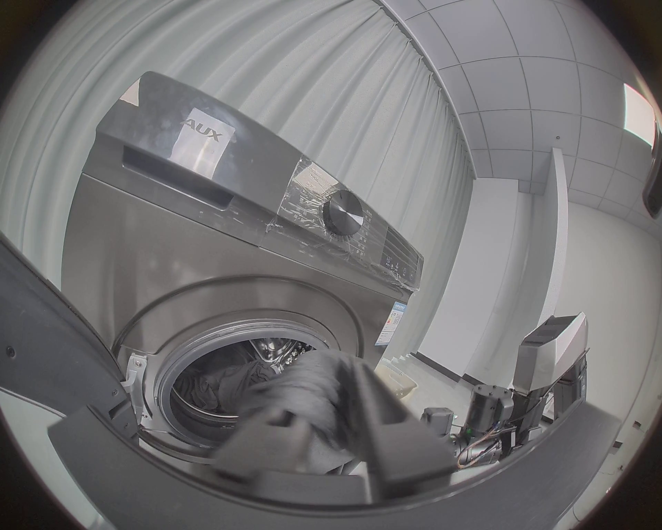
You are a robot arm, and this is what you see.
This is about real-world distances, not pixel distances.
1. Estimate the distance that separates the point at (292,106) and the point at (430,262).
173.8 centimeters
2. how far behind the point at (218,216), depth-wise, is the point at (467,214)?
209.7 centimeters
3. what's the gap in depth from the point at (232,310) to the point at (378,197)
84.4 centimeters
